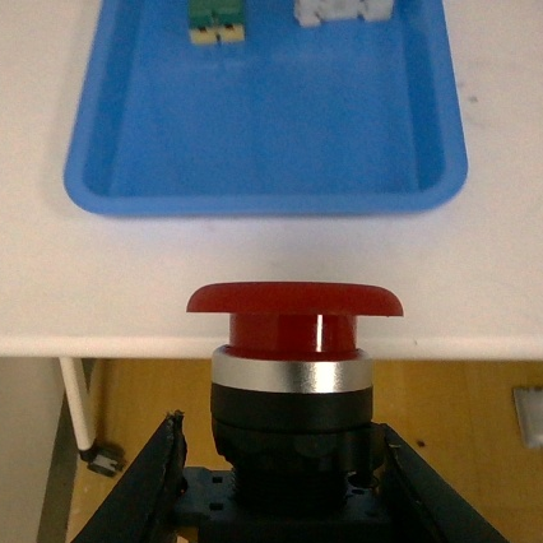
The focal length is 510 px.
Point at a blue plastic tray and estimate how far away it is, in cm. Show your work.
Pixel: (332, 117)
Endpoints: (79, 107), (458, 107)
Span in pixels = 458 - 79 = 379 px
Actual span ≈ 26.1 cm
Distance = focal length * actual span / span in pixels = 510 * 26.1 / 379 = 35.1 cm
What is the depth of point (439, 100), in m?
0.342
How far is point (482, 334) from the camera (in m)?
0.307
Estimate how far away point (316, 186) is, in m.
0.359
